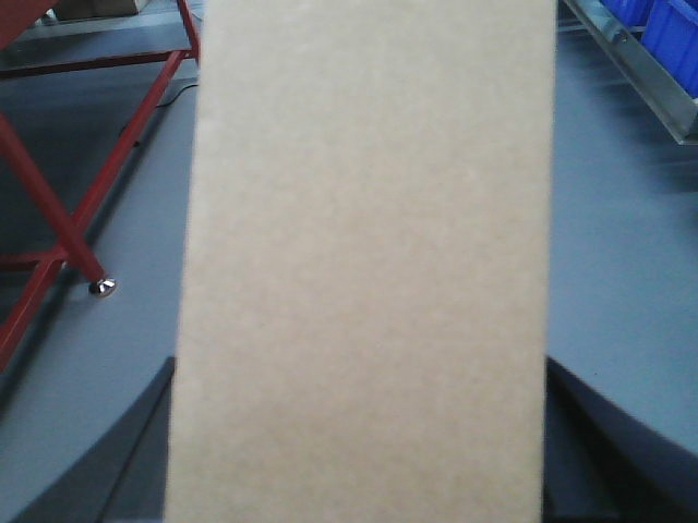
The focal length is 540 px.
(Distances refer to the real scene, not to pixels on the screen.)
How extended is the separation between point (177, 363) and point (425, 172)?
0.147 feet

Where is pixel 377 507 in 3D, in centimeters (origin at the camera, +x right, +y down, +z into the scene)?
(0.4, 3.5, 7.3)

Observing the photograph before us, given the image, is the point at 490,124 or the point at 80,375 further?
the point at 80,375

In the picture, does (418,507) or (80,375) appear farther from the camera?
(80,375)

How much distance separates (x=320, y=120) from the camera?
3.07 inches

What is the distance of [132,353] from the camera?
1101 mm

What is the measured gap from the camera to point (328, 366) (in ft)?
0.246

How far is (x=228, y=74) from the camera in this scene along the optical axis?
80 millimetres

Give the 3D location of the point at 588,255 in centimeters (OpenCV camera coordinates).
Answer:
(51.6, 2.6, 116.9)

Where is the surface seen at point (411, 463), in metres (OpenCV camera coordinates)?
(0.009, 0.030, 0.073)

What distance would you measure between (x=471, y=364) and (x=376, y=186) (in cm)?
2.8

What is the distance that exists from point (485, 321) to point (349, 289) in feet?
0.064

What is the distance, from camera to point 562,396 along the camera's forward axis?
9.2 centimetres

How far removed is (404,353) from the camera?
75 mm

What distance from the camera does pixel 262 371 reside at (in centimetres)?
7.5

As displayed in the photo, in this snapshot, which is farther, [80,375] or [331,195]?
[80,375]

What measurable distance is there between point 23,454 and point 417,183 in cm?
120.6

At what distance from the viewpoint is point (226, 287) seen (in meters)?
0.077

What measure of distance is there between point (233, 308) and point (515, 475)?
44 mm

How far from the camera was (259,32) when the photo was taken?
0.260 feet
